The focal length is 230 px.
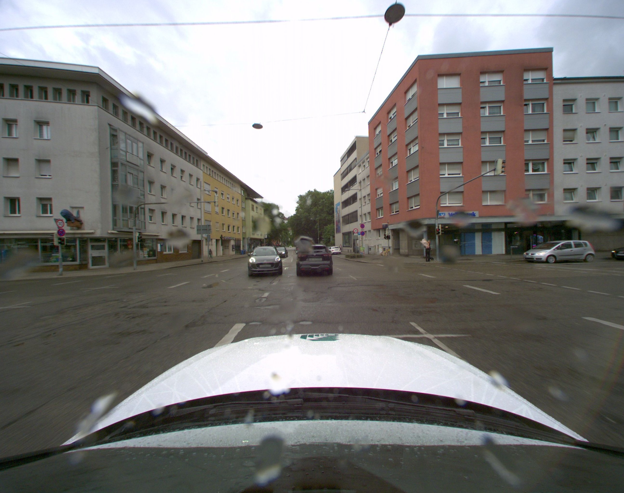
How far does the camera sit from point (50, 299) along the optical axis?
24.6ft

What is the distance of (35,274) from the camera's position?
682 inches

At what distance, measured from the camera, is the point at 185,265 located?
24.1 m

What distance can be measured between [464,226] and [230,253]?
39169 millimetres

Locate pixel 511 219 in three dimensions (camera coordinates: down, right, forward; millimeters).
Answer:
(-2258, 17244, 20647)

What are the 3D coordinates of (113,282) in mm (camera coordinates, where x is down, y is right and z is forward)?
(1755, -9793, 11261)

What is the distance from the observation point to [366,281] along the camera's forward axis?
941 cm

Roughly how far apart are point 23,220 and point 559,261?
129 feet

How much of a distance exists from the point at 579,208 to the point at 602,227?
286 centimetres

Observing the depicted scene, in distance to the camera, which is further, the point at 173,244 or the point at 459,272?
the point at 173,244

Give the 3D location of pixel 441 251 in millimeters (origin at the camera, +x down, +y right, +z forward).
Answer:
(677, 13459, 25032)

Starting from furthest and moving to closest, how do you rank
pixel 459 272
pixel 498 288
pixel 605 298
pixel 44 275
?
1. pixel 44 275
2. pixel 459 272
3. pixel 498 288
4. pixel 605 298

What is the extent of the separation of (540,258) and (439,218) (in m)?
7.31

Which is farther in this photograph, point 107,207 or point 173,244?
point 173,244

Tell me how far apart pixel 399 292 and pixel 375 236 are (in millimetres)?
27004

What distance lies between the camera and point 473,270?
478 inches

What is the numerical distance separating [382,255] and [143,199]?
87.0ft

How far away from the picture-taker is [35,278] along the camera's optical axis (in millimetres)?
15438

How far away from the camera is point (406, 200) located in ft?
80.8

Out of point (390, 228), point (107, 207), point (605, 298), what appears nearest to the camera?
point (605, 298)

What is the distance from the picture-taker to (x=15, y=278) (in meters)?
15.4

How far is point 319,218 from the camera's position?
251ft
